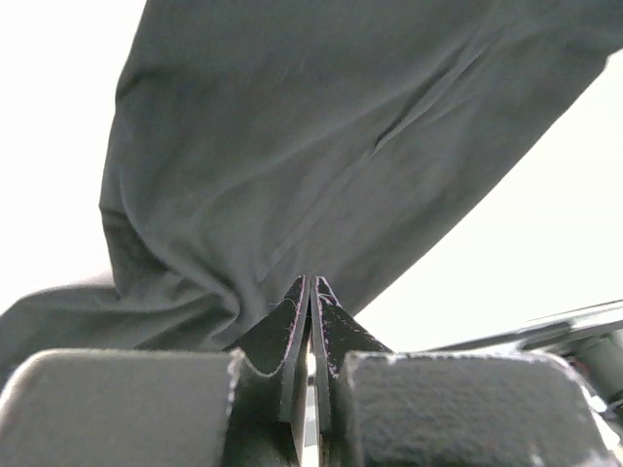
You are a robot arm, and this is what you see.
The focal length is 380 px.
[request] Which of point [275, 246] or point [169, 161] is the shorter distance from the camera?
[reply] Point [169, 161]
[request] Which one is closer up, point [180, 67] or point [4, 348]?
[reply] Point [180, 67]
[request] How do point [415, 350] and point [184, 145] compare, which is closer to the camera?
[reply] Point [184, 145]
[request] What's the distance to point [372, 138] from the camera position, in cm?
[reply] 21 centimeters
